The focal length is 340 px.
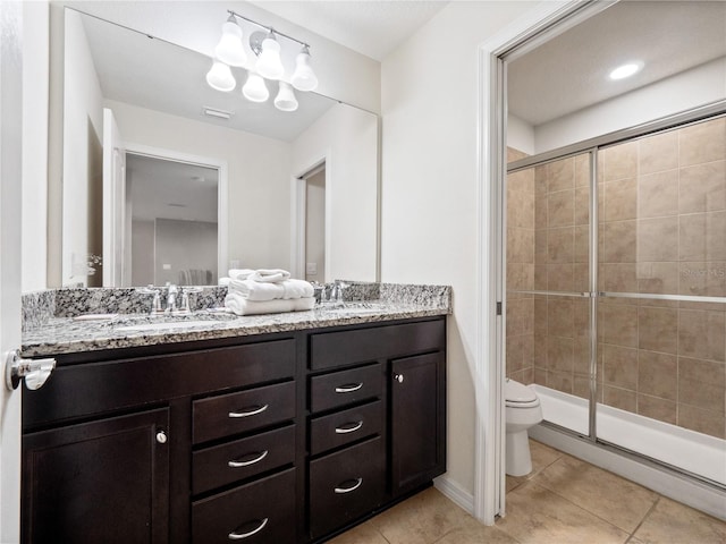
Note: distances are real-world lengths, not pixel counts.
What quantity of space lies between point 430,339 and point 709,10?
2.03 meters

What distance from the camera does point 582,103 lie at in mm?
2447

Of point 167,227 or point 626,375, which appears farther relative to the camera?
point 626,375

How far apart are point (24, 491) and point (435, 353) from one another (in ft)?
4.51

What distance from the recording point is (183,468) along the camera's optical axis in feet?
3.13

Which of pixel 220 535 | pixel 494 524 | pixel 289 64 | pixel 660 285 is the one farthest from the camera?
pixel 660 285

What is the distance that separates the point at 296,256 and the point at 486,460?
1333 mm

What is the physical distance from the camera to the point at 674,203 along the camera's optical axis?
2.10 metres

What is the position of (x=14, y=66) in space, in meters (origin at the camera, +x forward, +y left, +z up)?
(0.56, 0.58, 0.34)

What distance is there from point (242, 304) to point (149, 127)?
2.91ft

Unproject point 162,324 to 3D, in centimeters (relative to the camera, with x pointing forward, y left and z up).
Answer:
(117, 69, -18)

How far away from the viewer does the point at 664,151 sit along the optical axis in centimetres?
211

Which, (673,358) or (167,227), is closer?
(167,227)

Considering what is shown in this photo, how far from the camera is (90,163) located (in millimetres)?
1330

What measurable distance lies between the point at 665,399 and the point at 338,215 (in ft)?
7.81

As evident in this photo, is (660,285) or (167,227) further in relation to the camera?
(660,285)

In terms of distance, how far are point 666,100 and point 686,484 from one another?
216cm

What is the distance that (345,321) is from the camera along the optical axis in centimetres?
126

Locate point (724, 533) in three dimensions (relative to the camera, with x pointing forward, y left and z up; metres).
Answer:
(1.36, -1.46, -1.06)

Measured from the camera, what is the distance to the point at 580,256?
2.45 m

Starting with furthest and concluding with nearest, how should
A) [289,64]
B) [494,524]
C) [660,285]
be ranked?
[660,285], [289,64], [494,524]

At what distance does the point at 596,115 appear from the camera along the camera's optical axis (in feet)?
8.03

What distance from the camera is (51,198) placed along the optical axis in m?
1.23
